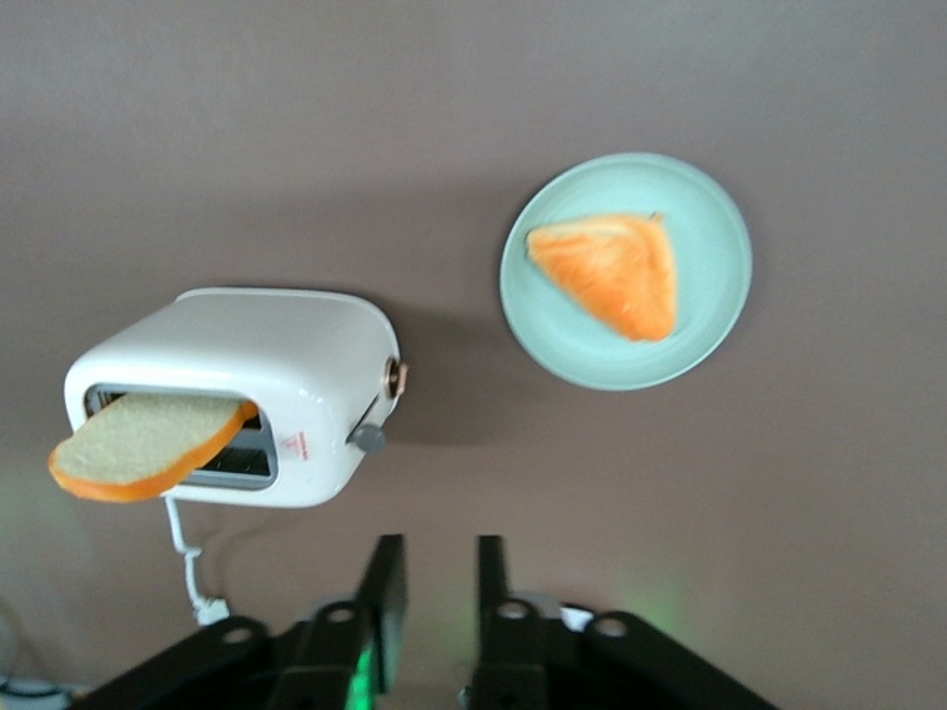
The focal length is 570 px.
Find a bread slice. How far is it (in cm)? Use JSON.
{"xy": [610, 259], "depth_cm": 44.4}
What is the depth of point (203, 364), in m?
0.407
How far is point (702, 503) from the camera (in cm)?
57.5
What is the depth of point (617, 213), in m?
0.458
